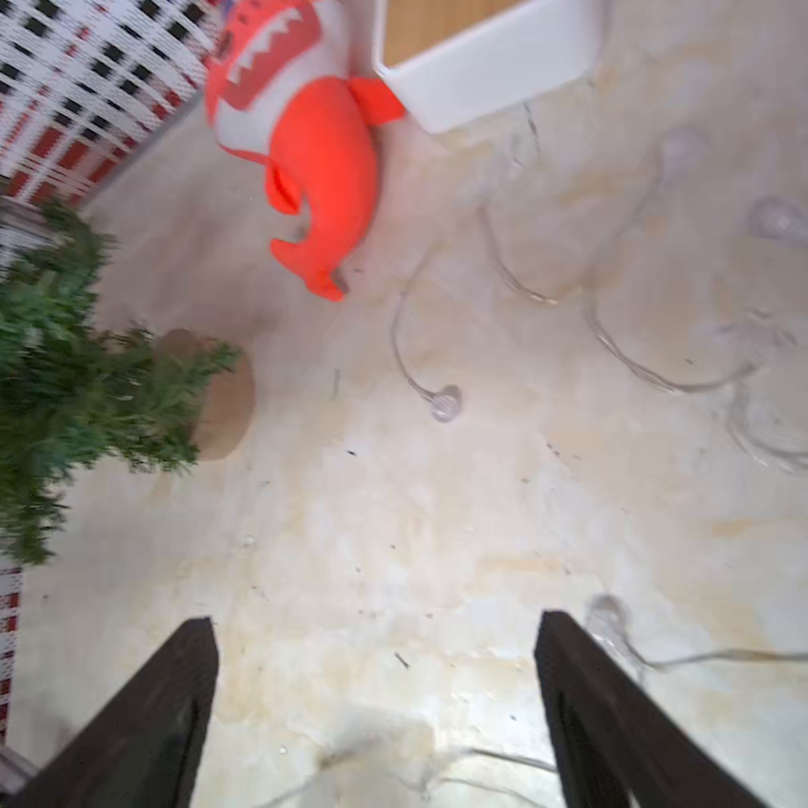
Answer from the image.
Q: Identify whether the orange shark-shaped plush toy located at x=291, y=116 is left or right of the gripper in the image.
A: left
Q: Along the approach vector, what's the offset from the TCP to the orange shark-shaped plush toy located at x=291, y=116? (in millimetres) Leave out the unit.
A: 299
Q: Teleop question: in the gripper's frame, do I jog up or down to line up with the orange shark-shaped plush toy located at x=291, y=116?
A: up
